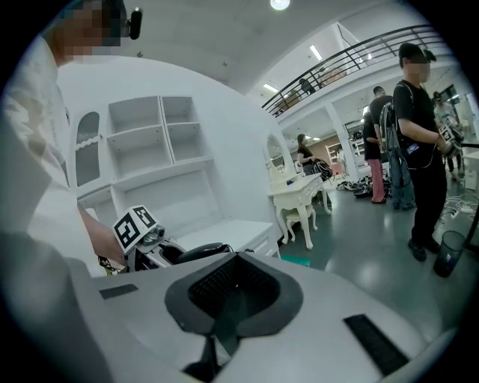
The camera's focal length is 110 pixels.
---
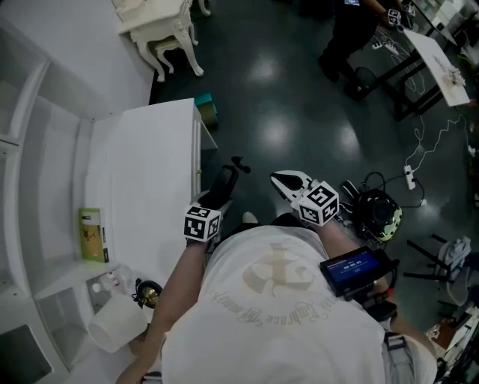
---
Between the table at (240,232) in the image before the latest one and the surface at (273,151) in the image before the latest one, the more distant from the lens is the surface at (273,151) in the image before the latest one.
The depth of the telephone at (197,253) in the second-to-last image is 7.9 inches.
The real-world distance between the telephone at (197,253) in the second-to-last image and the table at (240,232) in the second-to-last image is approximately 16.1 inches.
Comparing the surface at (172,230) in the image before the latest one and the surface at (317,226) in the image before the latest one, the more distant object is the surface at (317,226) in the image before the latest one.
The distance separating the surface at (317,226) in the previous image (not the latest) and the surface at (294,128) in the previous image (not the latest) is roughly 151.7 inches.
